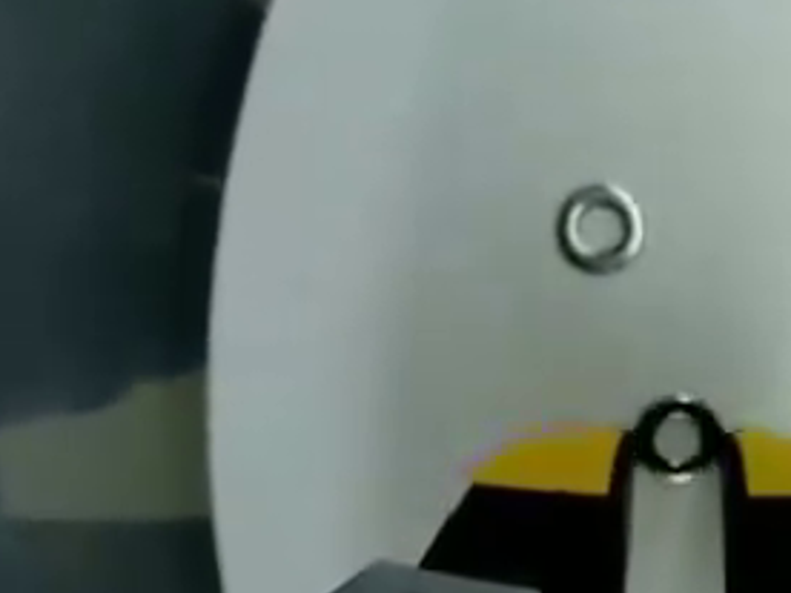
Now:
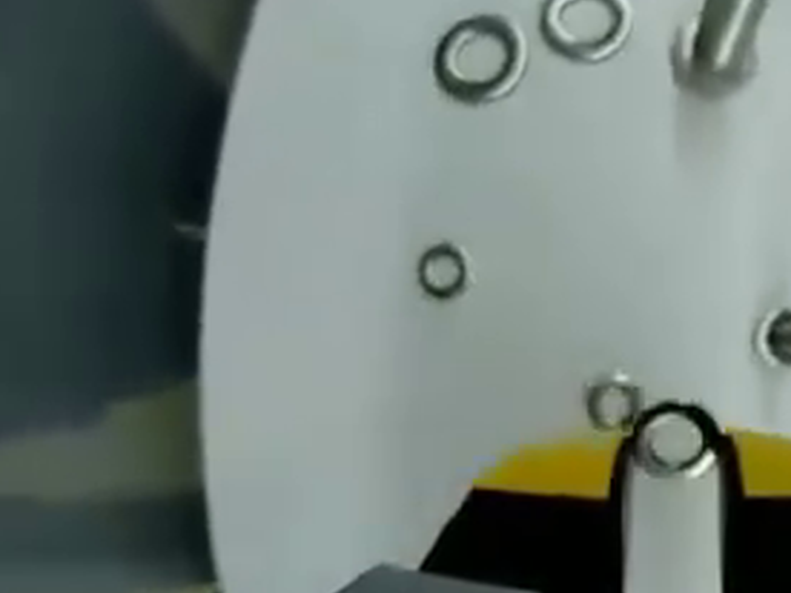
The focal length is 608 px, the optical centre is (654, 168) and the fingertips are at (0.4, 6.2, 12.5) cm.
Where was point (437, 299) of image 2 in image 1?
[579, 265]
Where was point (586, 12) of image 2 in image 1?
out of view
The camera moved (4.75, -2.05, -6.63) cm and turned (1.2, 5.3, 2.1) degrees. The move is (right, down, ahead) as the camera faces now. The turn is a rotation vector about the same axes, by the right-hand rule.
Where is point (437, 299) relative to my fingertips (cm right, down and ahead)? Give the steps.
Same point in image 1: (579, 265)
Lens distortion: too large to triangulate
Estimated depth ≈ 19.7 cm
Right of the camera ≈ -7.5 cm
Down from the camera ≈ 4.5 cm
Offset = (right, down, depth) - fingertips = (-7.5, 4.5, 19.7) - (0.4, 6.2, 12.5) = (-7.9, -1.7, 7.2) cm
Between the fingers? no
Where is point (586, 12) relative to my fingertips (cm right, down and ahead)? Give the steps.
Same point in image 1: out of view, so can't triangulate
Estimated depth ≈ 23.2 cm
Right of the camera ≈ -2.7 cm
Down from the camera ≈ -6.1 cm
Offset = (right, down, depth) - fingertips = (-2.7, -6.1, 23.2) - (0.4, 6.2, 12.5) = (-3.1, -12.3, 10.7) cm
Between the fingers? no
